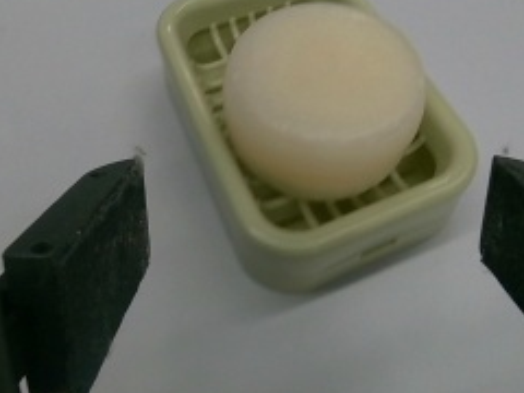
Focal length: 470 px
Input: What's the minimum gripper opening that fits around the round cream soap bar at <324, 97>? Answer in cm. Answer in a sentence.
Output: A gripper closing on the round cream soap bar at <324, 97> needs an opening of about 6.4 centimeters.
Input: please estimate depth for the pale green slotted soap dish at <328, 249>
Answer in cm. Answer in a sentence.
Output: The picture puts the pale green slotted soap dish at <328, 249> at a depth of 14.4 centimeters.
